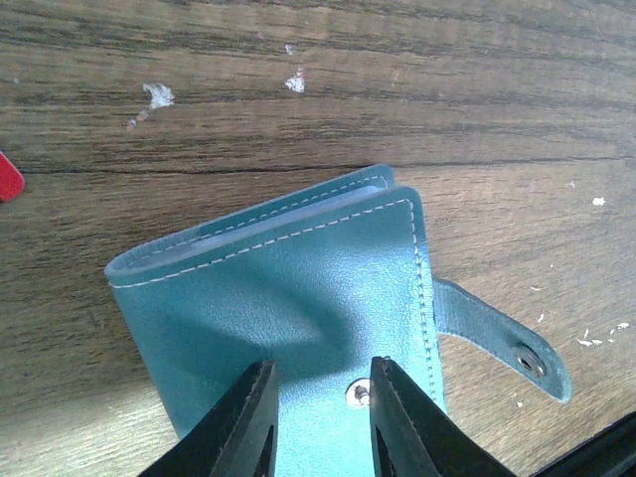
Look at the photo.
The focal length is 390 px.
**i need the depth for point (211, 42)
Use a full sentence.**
Seen from the camera, point (211, 42) lies at a depth of 3.4 in.

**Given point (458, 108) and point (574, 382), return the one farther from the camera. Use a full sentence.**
Of point (458, 108) and point (574, 382), the more distant from the viewpoint is point (574, 382).

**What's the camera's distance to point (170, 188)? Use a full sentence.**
The camera sees point (170, 188) at a depth of 3.6 in.

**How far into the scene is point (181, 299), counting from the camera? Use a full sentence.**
The z-distance from the camera to point (181, 299) is 3.2 in.

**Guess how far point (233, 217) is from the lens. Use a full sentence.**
From where the picture was taken, point (233, 217) is about 3.8 in away.

